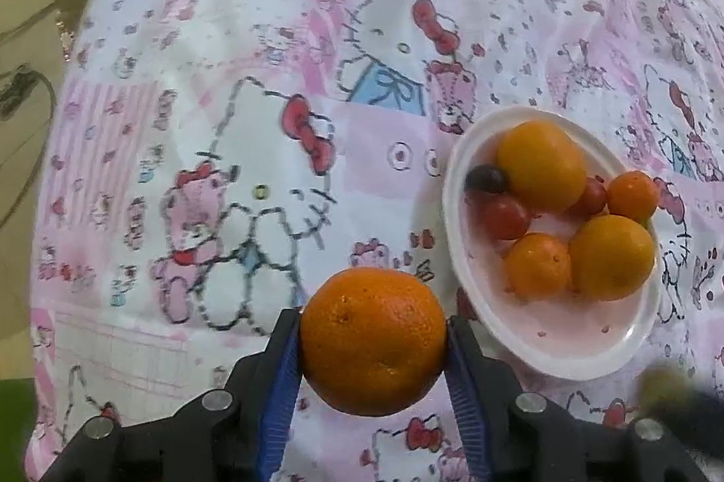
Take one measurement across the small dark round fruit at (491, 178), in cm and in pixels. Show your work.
Actual span ≈ 2.8 cm
Opposite edges: (466, 174), (508, 182)
Span in pixels = sqrt((508 - 466)^2 + (182 - 174)^2) = 43 px
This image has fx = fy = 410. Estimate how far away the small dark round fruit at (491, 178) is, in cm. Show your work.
Distance from the camera = focal length * actual span / span in pixels = 410 * 2.8 / 43 = 26.7 cm
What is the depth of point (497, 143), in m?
0.27
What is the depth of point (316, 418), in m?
0.18
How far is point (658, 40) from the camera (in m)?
0.39
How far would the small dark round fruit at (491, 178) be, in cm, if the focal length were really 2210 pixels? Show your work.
Distance from the camera = focal length * actual span / span in pixels = 2210 * 2.8 / 43 = 143.9 cm
